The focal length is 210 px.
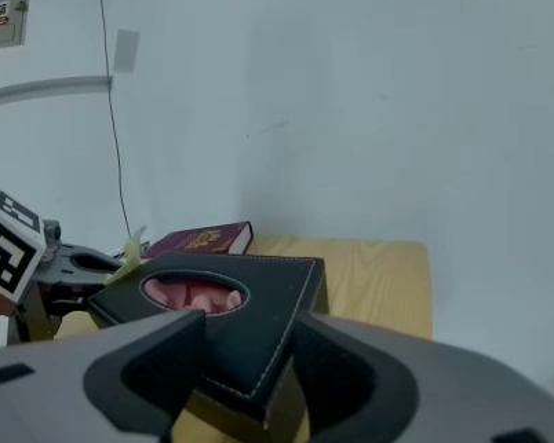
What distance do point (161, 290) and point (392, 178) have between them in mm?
408

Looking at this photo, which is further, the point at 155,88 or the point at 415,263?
the point at 155,88

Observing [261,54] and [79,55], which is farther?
[79,55]

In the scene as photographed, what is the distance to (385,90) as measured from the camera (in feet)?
1.063

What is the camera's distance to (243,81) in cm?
46.4

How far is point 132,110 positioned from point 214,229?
2.610ft

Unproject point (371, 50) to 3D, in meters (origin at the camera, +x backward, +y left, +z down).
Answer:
(-0.304, -0.185, -0.308)

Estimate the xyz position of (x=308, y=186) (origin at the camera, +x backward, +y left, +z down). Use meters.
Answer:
(-0.476, -0.072, -0.080)

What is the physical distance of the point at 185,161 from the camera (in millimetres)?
665

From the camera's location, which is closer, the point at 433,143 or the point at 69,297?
the point at 69,297

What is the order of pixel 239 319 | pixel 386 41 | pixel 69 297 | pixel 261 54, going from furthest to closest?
pixel 261 54 → pixel 386 41 → pixel 69 297 → pixel 239 319

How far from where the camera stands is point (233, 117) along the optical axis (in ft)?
1.693

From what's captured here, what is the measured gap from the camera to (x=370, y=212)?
417 mm

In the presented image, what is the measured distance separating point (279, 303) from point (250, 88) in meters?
0.515

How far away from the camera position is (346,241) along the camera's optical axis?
1.317ft

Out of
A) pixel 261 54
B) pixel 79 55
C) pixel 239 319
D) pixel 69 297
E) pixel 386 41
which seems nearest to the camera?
pixel 239 319

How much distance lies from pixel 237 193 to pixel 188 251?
0.258 metres

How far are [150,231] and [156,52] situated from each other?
32.07 inches

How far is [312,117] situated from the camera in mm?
415

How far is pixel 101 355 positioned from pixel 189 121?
2.305 feet

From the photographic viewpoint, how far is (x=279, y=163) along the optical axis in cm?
49.7

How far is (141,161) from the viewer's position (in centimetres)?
82.2

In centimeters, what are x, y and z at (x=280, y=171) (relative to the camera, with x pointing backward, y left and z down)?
(-50.1, -1.0, -12.3)
